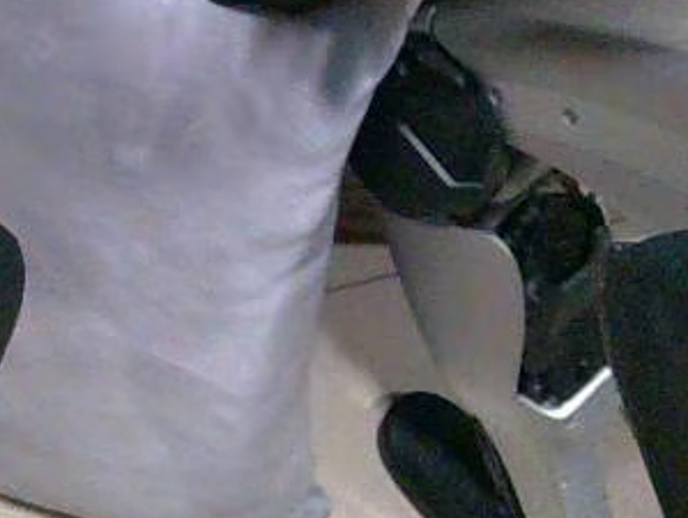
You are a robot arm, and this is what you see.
Between point column 643, row 263 and point column 590, row 56, what's the distance, in metres? Format: JSON
=> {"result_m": 0.266}
How much is the distance from point column 380, row 8 to point column 288, row 316, in metres? Format: JSON
=> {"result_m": 0.153}
farther from camera: point column 97, row 256 or point column 610, row 84? Format: JSON
=> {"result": "point column 97, row 256"}
Let me know the depth of point column 590, row 56. [metres] Format: JSON
=> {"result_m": 0.345}
Depth check: which is nearer the camera, point column 643, row 263 or point column 380, row 8? Format: JSON
=> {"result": "point column 643, row 263"}
What is the depth value of point column 63, row 203, in metres? Format: JSON
=> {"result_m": 0.397}
